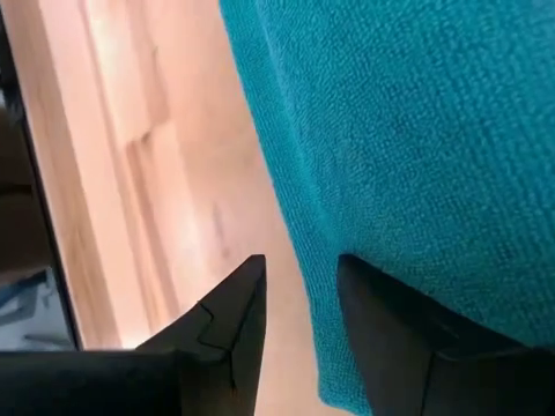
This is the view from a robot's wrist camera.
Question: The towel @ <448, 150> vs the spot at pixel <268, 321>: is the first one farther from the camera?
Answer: nope

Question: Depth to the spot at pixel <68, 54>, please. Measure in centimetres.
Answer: Close to 20.0 centimetres.

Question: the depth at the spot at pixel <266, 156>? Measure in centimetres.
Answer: Close to 12.9 centimetres.

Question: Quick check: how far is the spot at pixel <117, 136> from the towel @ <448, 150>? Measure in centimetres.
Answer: That's roughly 15.3 centimetres.

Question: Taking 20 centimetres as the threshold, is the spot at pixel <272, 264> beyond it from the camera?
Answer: nope

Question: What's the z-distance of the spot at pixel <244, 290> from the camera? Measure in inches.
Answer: I'd estimate 3.1 inches.

